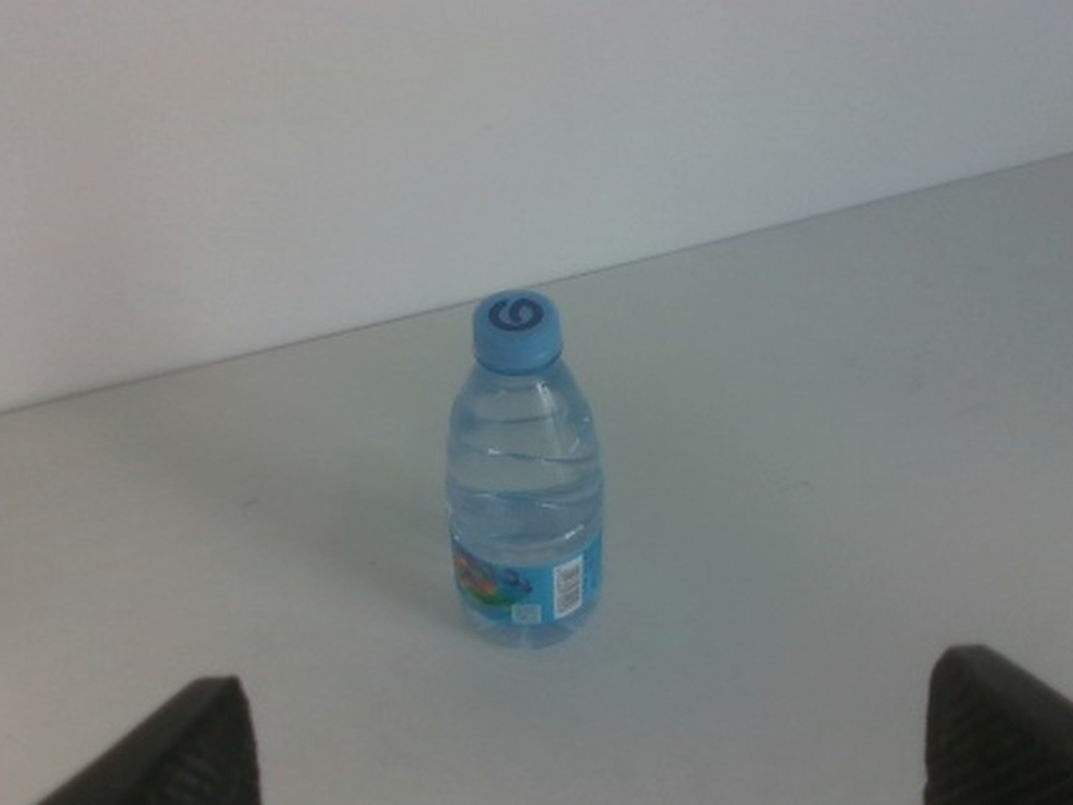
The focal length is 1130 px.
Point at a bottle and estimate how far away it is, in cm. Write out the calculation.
Pixel: (522, 440)
Edge pixels: (447, 468), (600, 468)
Apparent span = 600 - 447 = 153 px
Actual span ~ 6.1 cm
Depth = focal length * actual span / apparent span = 1130 * 6.1 / 153 = 45.1 cm
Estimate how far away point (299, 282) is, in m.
0.631
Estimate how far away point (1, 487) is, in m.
0.574
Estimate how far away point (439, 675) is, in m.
0.485
